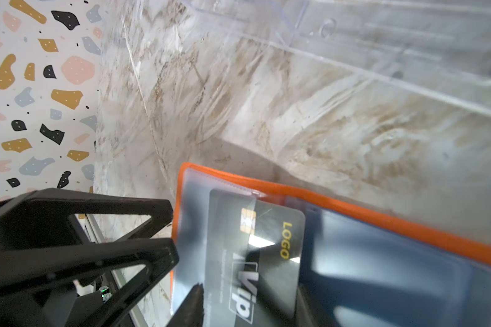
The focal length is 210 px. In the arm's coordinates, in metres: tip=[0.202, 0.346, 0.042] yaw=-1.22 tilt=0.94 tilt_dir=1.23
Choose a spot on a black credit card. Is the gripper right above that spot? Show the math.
Black credit card: at (254, 239)
Going straight down, the gripper lands at: (254, 292)
Offset right in the image ≈ 0.002 m
Offset up in the image ≈ 0.024 m
Image right, in the arm's axes = (cos(yaw), sin(yaw)) = (cos(-1.22), sin(-1.22)) = (0.344, -0.939)
Image up, in the arm's axes = (-sin(yaw), cos(yaw)) = (0.939, 0.344)
Move = offset right × image right + offset up × image up = 0.002 × (0.344, -0.939) + 0.024 × (0.939, 0.344) = (0.023, 0.006) m
Goal = tip + move = (0.202, 0.346) + (0.023, 0.006) = (0.225, 0.352) m
Length of the move = √(0.023² + 0.006²) = 0.024 m
Lined up (within 0.02 m)? 0.024 ≥ 0.02, so no
